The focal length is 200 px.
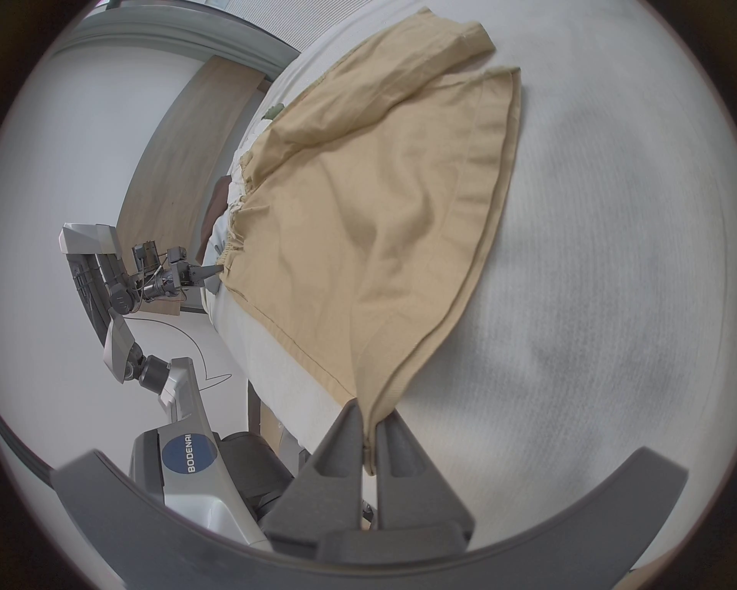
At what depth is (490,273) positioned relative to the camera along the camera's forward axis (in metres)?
0.084

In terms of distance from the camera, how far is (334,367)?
0.454 ft

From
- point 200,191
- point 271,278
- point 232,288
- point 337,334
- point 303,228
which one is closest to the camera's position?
point 337,334

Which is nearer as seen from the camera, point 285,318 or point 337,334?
point 337,334

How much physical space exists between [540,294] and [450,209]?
59 millimetres

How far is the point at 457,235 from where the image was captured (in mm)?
89

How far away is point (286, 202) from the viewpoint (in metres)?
0.220

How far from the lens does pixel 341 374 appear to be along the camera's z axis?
0.133m

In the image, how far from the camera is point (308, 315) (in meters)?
0.165

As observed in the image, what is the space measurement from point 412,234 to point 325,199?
110 mm

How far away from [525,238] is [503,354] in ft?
0.175

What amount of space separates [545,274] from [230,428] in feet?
5.255

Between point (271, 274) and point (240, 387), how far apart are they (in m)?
1.240

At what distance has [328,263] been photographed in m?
0.158

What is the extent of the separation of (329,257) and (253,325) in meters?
0.191

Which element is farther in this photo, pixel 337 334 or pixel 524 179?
pixel 337 334

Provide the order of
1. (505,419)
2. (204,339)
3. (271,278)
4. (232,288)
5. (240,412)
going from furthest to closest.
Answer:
(240,412) → (204,339) → (232,288) → (271,278) → (505,419)

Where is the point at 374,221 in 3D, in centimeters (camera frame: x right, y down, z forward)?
(0.4, -4.6, 12.0)

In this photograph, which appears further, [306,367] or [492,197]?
[306,367]

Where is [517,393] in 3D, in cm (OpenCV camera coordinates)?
(6.6, 4.3, 7.0)

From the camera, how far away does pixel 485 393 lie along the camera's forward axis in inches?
3.12

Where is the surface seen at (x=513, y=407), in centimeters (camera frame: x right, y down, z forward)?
(6.6, 5.0, 7.0)

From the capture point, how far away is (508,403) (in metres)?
0.072
